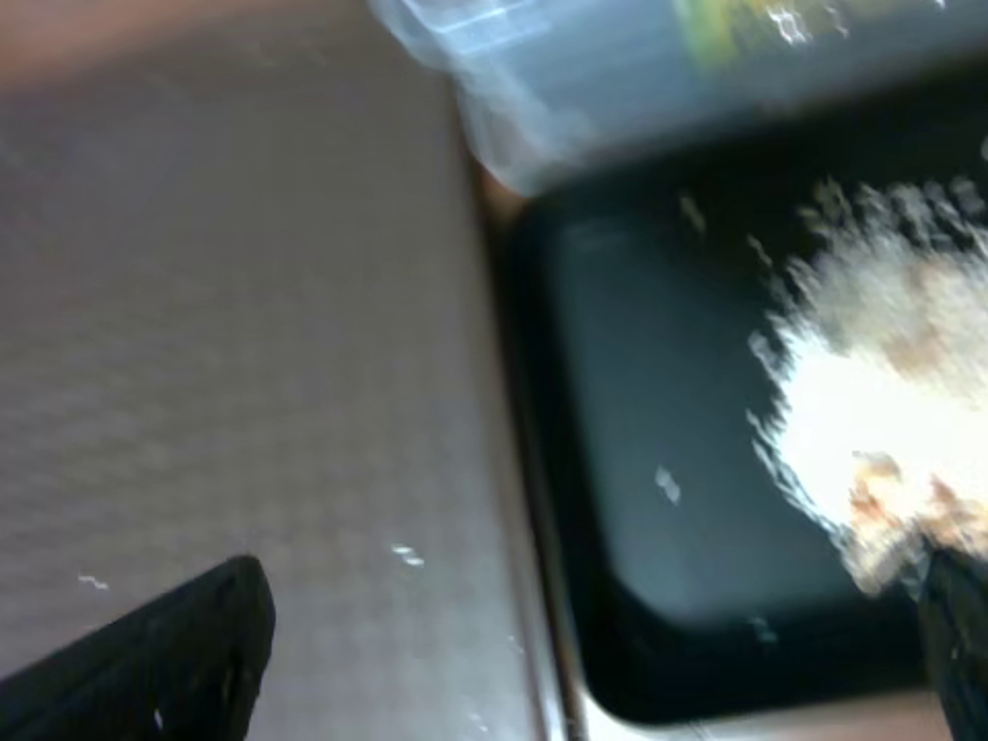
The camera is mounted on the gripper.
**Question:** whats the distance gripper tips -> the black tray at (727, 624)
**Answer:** 6.7 in.

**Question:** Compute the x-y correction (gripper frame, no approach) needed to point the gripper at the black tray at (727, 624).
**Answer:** Right 2.1 in; down 4.6 in.

